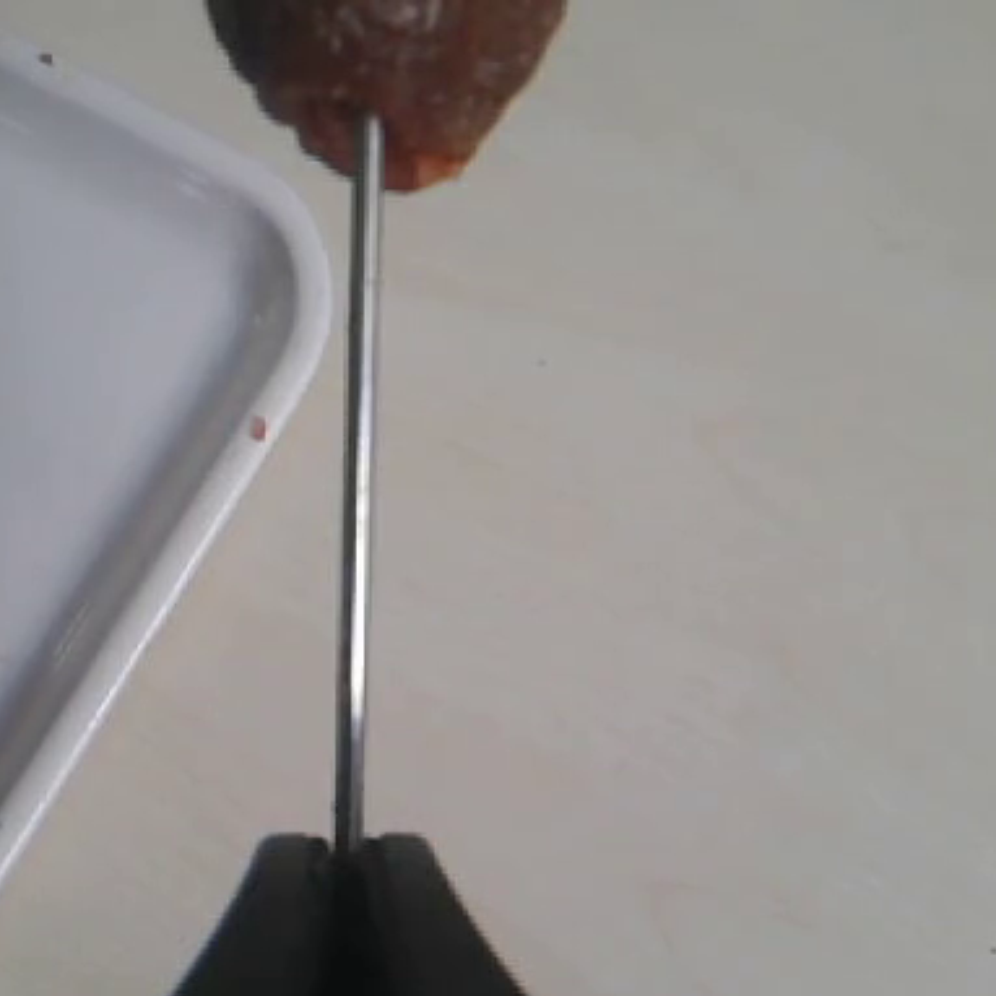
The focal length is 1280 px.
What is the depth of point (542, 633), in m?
0.218
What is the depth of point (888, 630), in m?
0.213
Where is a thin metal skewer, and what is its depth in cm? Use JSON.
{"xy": [370, 180], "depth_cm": 9.9}
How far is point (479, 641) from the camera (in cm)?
21.9
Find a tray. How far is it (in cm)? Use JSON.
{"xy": [16, 479], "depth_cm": 23.1}
